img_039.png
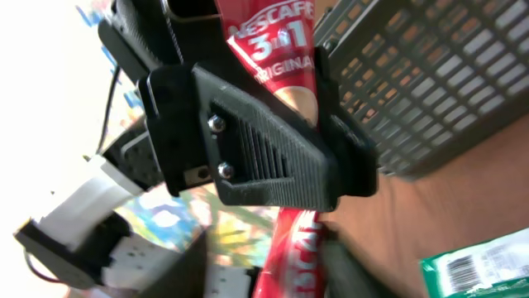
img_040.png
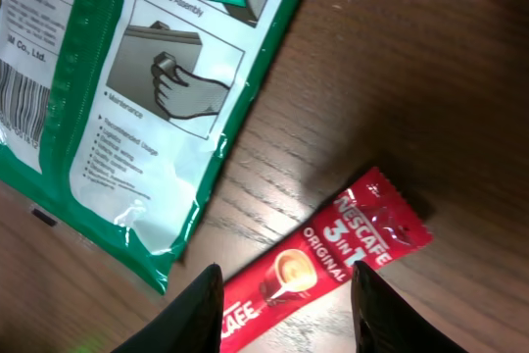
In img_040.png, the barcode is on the left.
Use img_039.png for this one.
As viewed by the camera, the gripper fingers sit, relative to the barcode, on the left.
